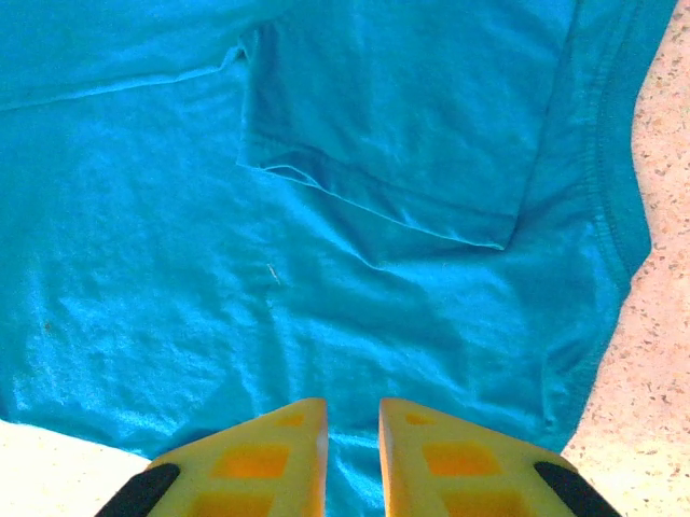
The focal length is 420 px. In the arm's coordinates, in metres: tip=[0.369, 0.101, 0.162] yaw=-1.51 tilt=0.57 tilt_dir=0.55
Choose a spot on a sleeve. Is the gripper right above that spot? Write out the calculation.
Sleeve: pixel (388, 129)
Spot straight below the gripper: (429, 333)
Gap right in the image ≈ -0.020 m
Gap up in the image ≈ 0.115 m
Image right, in the arm's axes = (cos(yaw), sin(yaw)) = (cos(-1.51), sin(-1.51)) = (0.061, -0.998)
Image up, in the arm's axes = (-sin(yaw), cos(yaw)) = (0.998, 0.061)
Move = gap right × image right + gap up × image up = -0.020 × (0.061, -0.998) + 0.115 × (0.998, 0.061) = (0.114, 0.027) m
Target = tip + move = (0.369, 0.101) + (0.114, 0.027) = (0.483, 0.128) m
Distance to move = √(0.114² + 0.027²) = 0.117 m
Lined up (within 0.02 m)? 0.117 ≥ 0.02, so no
